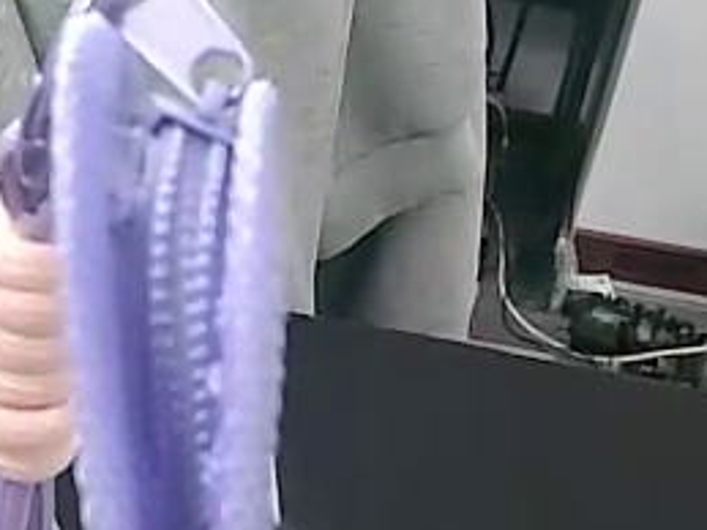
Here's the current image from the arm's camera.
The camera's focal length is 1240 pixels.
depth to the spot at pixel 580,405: 454mm
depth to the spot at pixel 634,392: 463mm
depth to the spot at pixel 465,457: 424mm
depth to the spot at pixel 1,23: 434mm
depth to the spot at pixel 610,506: 414mm
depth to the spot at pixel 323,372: 449mm
